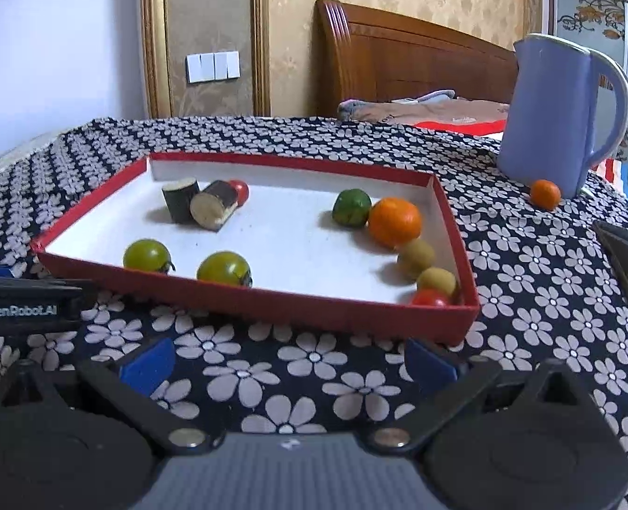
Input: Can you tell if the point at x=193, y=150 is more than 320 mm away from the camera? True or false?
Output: true
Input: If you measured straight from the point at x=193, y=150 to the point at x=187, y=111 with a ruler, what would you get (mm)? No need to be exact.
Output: 617 mm
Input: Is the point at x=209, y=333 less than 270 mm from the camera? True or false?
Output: true
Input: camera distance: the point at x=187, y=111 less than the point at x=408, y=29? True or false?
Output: true
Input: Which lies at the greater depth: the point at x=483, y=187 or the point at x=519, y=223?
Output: the point at x=483, y=187
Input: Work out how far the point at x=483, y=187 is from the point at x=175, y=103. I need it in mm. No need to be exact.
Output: 929 mm
